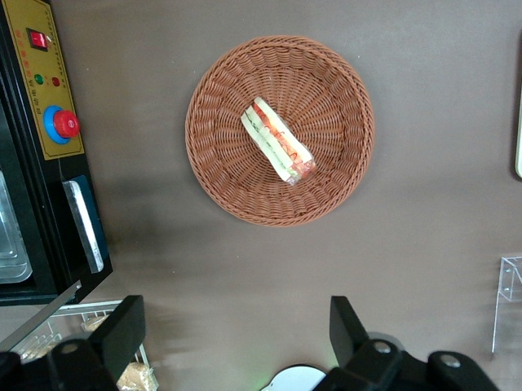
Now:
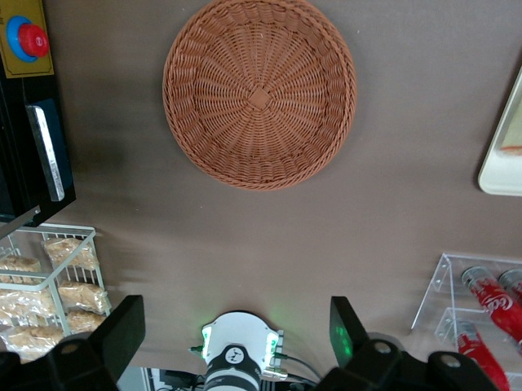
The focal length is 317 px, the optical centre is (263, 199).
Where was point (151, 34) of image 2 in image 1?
[168, 99]
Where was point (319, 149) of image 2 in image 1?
[346, 172]
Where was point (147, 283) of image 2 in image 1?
[192, 352]
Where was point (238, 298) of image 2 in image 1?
[292, 350]
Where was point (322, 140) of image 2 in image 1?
[348, 162]
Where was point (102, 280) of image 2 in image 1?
[146, 356]
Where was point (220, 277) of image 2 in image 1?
[269, 329]
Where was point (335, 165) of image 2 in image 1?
[365, 186]
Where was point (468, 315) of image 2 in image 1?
out of view
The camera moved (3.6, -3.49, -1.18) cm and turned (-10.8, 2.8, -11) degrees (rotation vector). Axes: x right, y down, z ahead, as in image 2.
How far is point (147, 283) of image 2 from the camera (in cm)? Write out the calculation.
Match in image 1: (192, 352)
Lens distortion: small
Without the rotation = (192, 352) rotated by (10.8, -2.8, 11) degrees = (160, 269)
Disparity in y = 269 - 283 = -14 px
Pixels from centre = 269 - 199 = 70 px
Depth = (focal length × move down - pixels from centre × move ahead) / disparity = (317 × (-3.49) - 70 × (-1.18)) / (-14) = (-1106.33 - (-82.6)) / (-14) = -1023.73 / (-14) = 73.1 cm
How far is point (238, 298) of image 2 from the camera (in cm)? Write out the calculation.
Match in image 1: (292, 350)
Lens distortion: small
Without the rotation = (292, 350) rotated by (10.8, -2.8, 11) degrees = (253, 283)
Disparity in x = 253 - 238 = 15 px
Pixels from centre = 253 - 263 = -10 px
Depth = (focal length × move right - pixels from centre × move ahead) / disparity = (317 × 3.6 - (-10) × (-1.18)) / 15 = (1141.2 - 11.8) / 15 = 1129.4 / 15 = 75.3 cm
